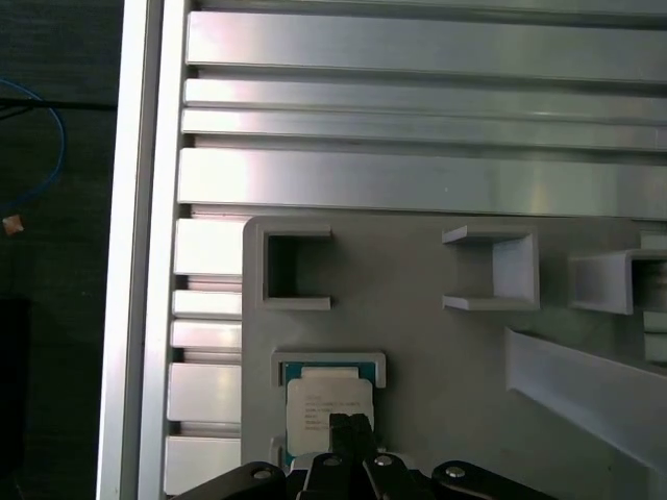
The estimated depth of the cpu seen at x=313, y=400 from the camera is 202mm.
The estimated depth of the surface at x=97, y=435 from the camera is 1066mm.
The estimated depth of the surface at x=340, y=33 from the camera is 233mm.
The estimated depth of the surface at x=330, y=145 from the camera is 233mm.
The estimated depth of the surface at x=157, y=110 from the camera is 234mm.
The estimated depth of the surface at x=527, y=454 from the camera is 218mm.
